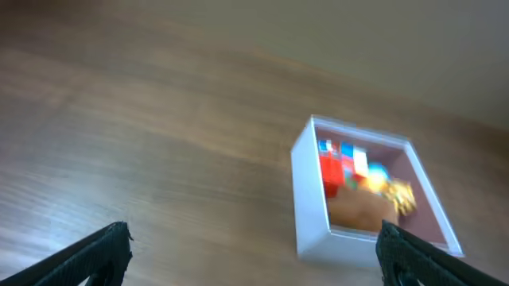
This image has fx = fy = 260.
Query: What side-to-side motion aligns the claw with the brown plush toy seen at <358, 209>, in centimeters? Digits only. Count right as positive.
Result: 14.3
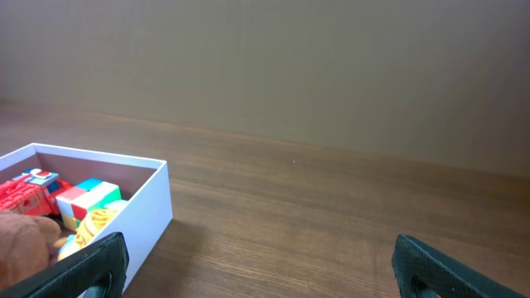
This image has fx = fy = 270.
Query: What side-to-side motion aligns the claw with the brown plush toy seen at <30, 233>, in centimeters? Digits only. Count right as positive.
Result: -20.7
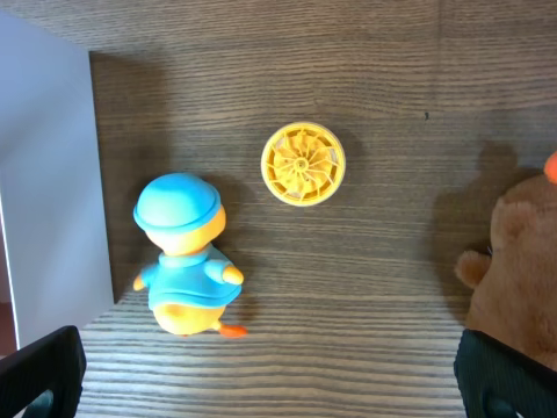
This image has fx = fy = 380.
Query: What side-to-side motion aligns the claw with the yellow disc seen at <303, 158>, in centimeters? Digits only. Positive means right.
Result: 1.8
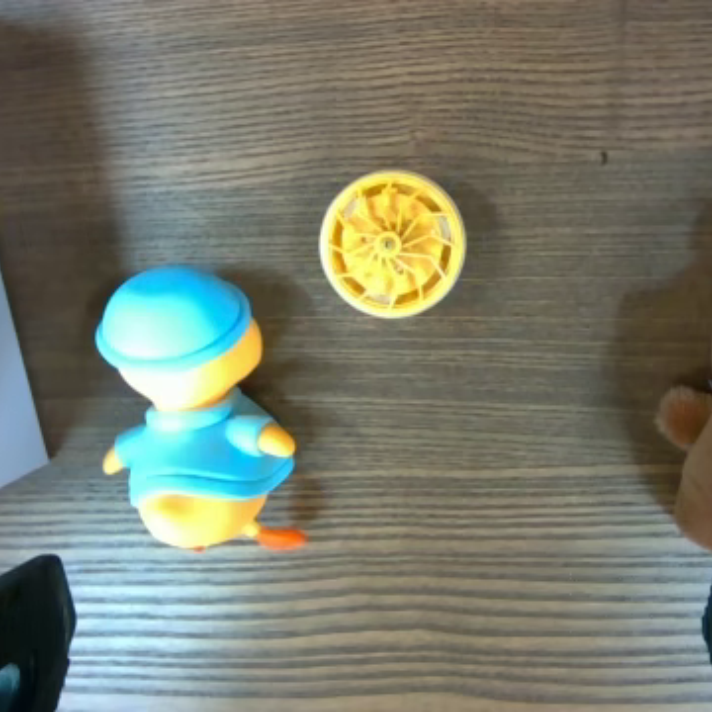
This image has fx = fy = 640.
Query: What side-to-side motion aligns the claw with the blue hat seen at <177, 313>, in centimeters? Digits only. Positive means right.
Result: -7.3
